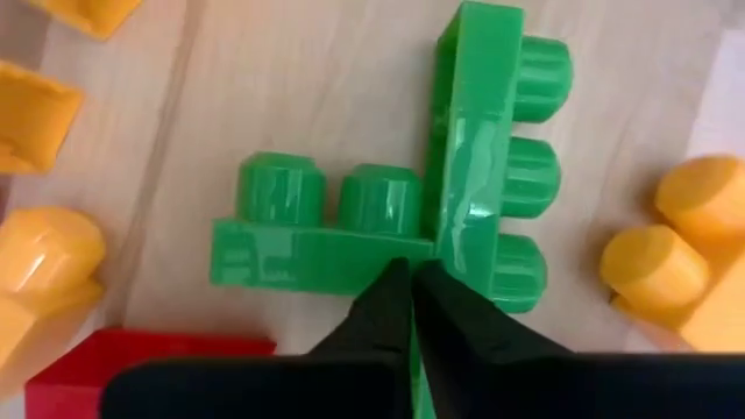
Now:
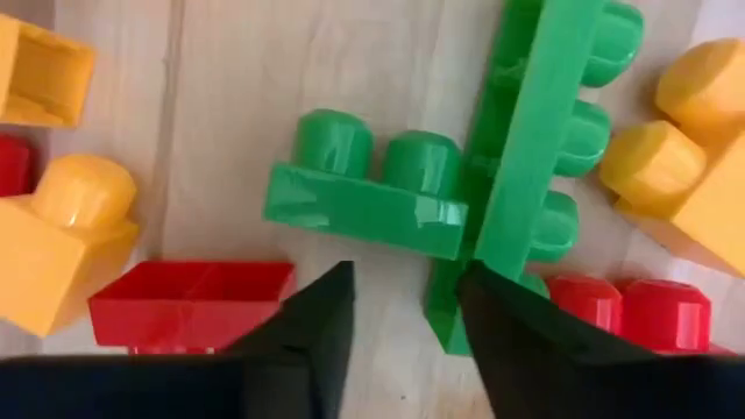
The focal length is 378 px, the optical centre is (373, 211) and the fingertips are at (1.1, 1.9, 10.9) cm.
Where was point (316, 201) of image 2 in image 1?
[264, 257]
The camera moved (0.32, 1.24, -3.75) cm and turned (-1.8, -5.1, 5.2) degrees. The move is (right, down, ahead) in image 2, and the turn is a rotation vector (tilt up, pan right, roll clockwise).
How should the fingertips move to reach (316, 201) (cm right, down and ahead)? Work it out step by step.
Match in image 1: (264, 257)
Lens distortion: small
Without the rotation = (264, 257) rotated by (1.8, 5.1, -5.2) degrees = (304, 252)
Disparity in y = 252 - 201 = 51 px
Pixels from centre = 252 - 211 = 41 px
Depth = (focal length * move down - pixels from centre * move ahead) / disparity = (378 * 1.24 - 41 * (-3.75)) / 51 = (468.72 - (-153.75)) / 51 = 622.47 / 51 = 12.2 cm
Right of the camera = (x - centre x) * depth / focal length = (316 - 373) * 12.2 / 378 = -1.8 cm
Down from the camera = (y - centre y) * depth / focal length = (201 - 211) * 12.2 / 378 = -0.3 cm
From the fingertips = (right, down, depth) - fingertips = (-1.8, -0.3, 12.2) - (1.1, 1.9, 10.9) = (-2.9, -2.2, 1.3) cm
Between the fingers? no
